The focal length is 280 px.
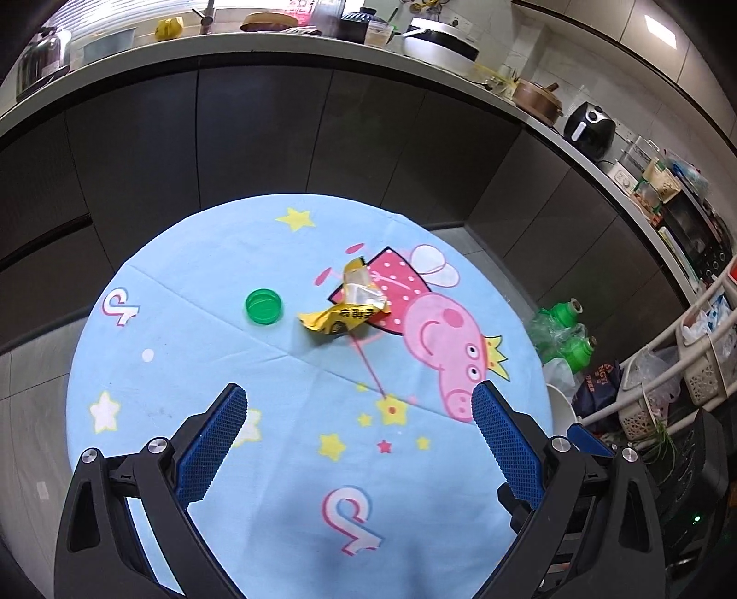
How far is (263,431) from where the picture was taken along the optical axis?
0.682ft

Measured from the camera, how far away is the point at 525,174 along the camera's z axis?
1.112 m

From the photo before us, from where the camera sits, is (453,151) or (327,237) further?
(453,151)

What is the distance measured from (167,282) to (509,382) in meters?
0.410

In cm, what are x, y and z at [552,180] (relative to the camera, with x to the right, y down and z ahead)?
(89.5, -60.6, 100.4)

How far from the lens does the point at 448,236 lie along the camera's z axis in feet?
4.830

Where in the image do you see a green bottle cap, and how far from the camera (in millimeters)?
(263, 307), 270 millimeters

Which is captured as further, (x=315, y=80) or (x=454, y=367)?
(x=315, y=80)

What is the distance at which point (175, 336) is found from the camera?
0.747 feet

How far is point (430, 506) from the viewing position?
0.202 m

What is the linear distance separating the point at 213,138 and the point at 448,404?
0.740m

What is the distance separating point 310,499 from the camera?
185 millimetres

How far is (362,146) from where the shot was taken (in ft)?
2.609

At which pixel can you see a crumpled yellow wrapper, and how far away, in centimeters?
(343, 309), 25.9 centimeters

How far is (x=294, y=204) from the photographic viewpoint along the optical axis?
0.377 m

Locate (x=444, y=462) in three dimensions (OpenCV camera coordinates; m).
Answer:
(0.078, 0.144, 0.229)

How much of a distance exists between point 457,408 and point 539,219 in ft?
4.218

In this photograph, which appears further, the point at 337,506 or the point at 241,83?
the point at 241,83

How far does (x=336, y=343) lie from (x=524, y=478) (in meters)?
0.224

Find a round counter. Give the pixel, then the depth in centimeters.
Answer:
(152, 369), 20.3 centimeters
